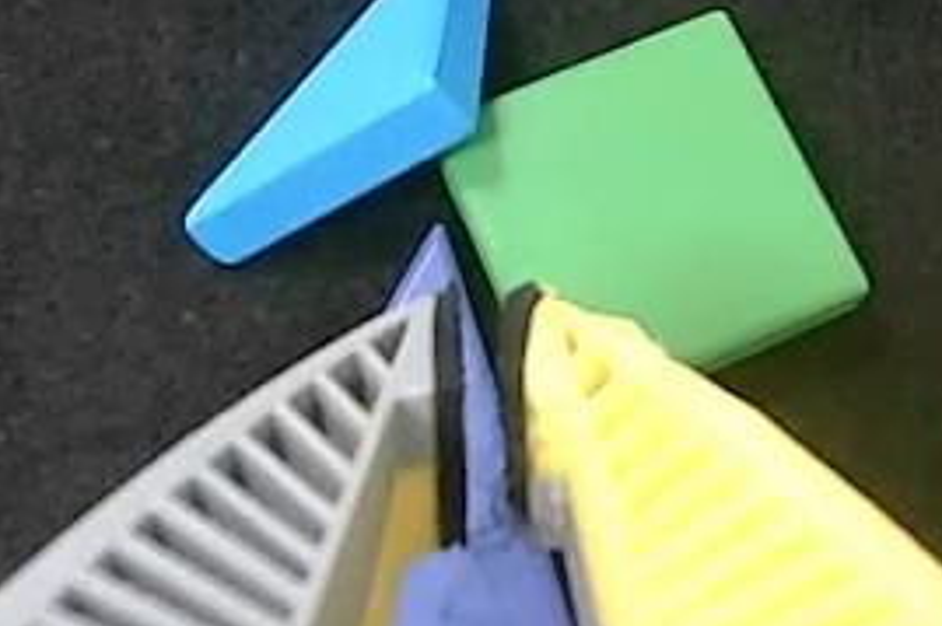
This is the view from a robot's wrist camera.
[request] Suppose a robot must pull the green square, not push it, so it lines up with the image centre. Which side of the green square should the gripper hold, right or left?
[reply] Left
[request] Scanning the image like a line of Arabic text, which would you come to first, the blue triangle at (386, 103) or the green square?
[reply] The green square
